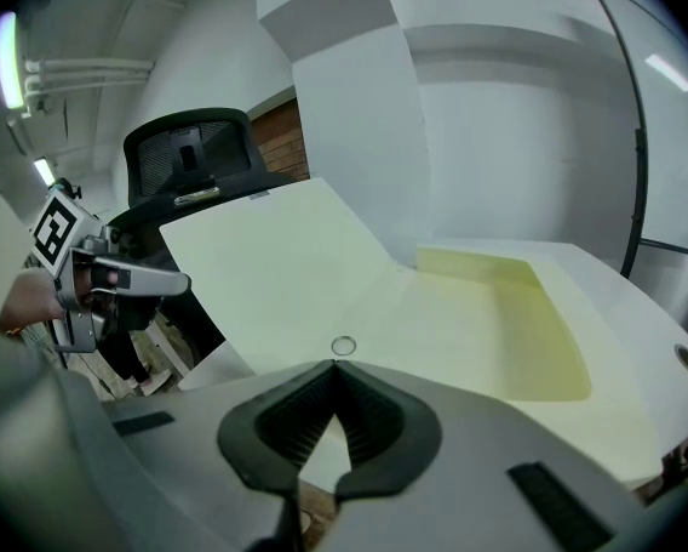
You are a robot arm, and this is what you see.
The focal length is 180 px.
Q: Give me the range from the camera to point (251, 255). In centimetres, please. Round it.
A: 23 centimetres
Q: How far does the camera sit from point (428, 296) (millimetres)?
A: 269 millimetres
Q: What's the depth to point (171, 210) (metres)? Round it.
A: 0.26 metres
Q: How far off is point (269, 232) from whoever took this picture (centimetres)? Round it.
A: 25 centimetres
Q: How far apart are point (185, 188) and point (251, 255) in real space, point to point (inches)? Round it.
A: 9 inches
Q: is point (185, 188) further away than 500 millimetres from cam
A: no
